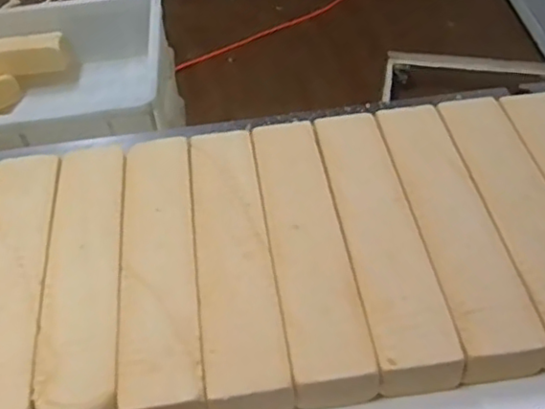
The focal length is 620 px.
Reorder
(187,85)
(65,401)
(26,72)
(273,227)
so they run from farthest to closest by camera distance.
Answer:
(187,85) > (26,72) > (273,227) > (65,401)

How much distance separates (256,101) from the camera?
2.535m

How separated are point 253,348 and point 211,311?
0.058 meters

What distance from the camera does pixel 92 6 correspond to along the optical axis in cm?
130.9

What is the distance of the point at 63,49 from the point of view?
1.329m

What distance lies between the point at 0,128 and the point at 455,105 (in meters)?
0.733

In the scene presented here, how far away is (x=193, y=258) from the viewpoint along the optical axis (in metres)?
0.650

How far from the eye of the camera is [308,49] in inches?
108.47

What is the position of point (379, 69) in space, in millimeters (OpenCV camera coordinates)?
(460, -579, 2656)

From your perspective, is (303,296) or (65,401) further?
(303,296)

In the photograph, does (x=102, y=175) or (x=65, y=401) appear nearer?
(x=65, y=401)

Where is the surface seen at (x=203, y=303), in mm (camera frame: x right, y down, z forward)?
(-67, 96, 607)

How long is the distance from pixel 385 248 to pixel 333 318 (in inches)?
3.99

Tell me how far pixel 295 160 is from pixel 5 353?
37.2 centimetres

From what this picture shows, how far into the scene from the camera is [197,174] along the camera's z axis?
736 mm

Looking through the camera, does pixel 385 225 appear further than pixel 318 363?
Yes

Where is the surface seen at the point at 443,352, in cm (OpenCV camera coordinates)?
(15.3, 13.2, 55.5)

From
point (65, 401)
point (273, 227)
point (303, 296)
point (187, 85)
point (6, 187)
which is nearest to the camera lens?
point (65, 401)

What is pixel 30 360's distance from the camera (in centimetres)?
57.8

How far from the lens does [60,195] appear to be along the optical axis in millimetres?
733

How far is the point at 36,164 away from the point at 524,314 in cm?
58.4

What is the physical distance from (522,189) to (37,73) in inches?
39.92

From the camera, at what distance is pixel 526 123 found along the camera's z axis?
0.776m
